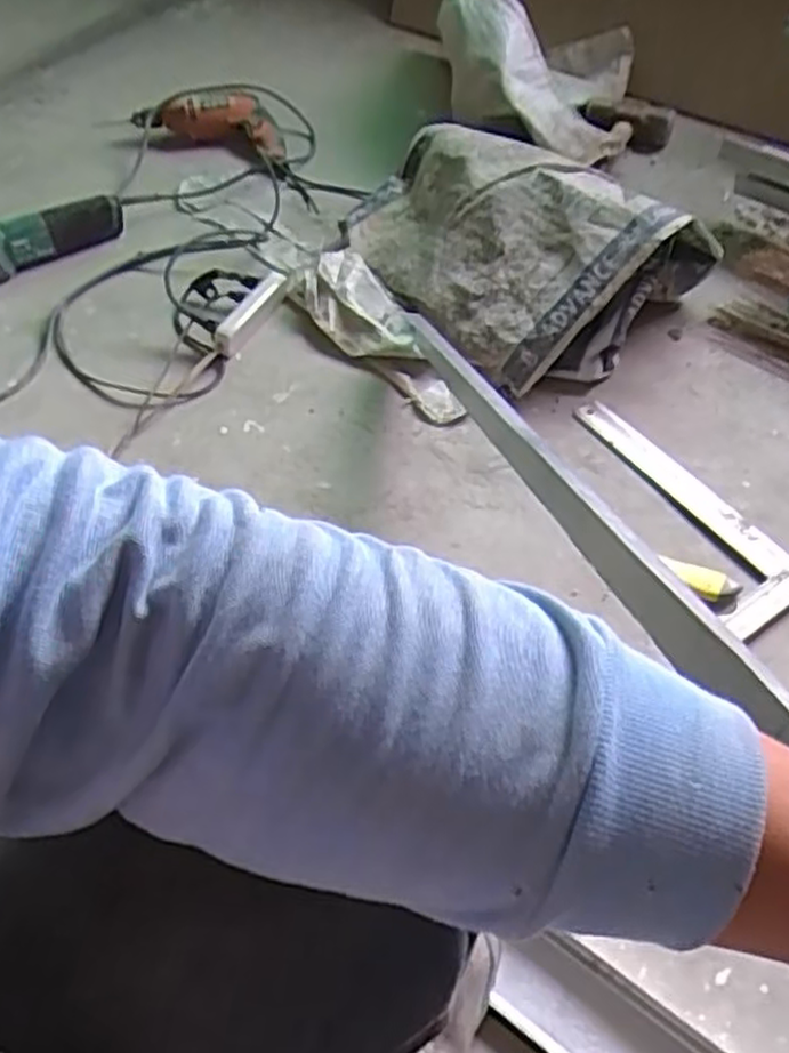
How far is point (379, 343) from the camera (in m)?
1.124
